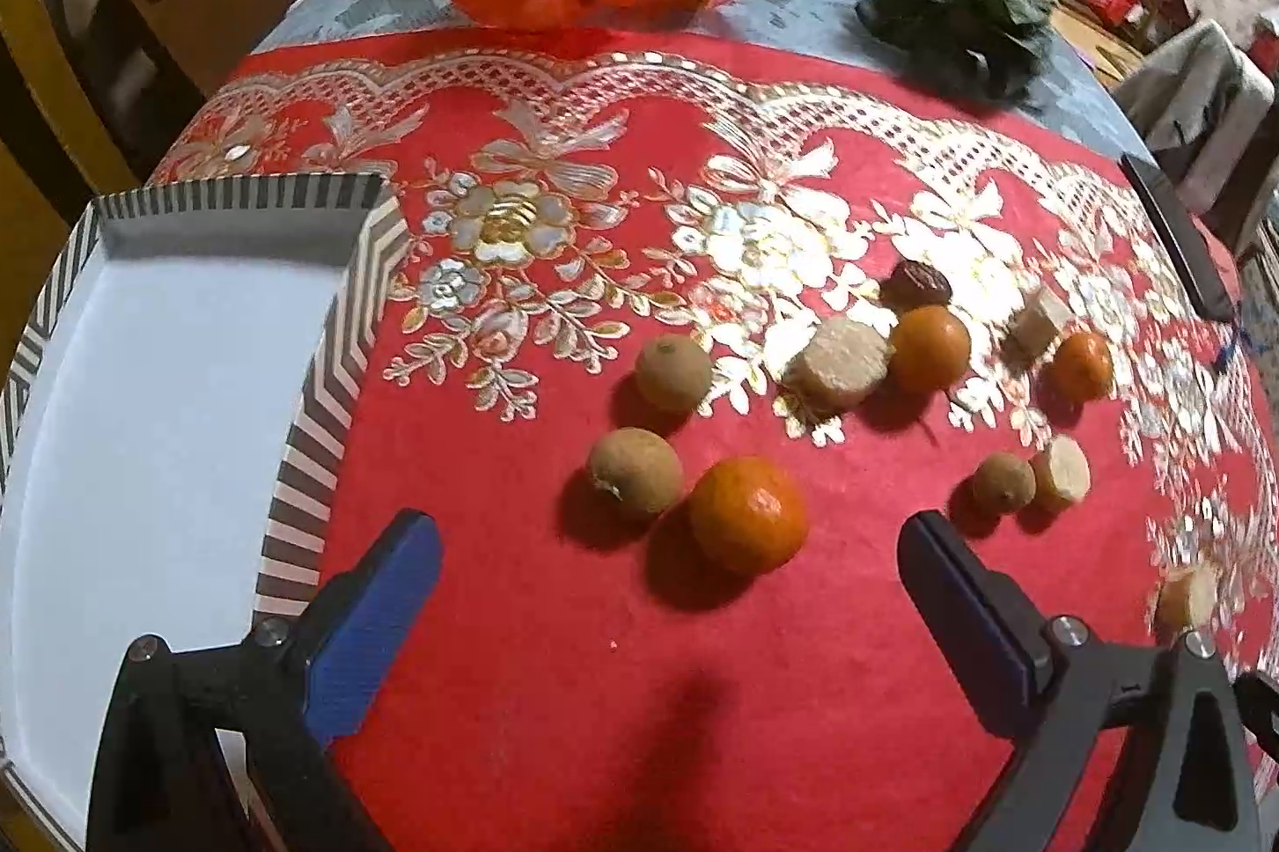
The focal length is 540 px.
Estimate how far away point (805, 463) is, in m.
0.180
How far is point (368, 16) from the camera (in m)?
0.305
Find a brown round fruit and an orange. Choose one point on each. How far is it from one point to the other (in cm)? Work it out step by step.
Brown round fruit: at (634, 465), depth: about 15.0 cm
Orange: at (746, 509), depth: about 14.0 cm
Offset across the image: about 3.2 cm
Depth offset = 15.0 - 14.0 = 1.0 cm
Distance = sqrt(offset across the image^2 + depth offset^2) = sqrt(3.2^2 + 1.0^2) = 3.4 cm
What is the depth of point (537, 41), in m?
0.279
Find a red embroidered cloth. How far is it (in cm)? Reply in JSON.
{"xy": [595, 719], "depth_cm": 13.4}
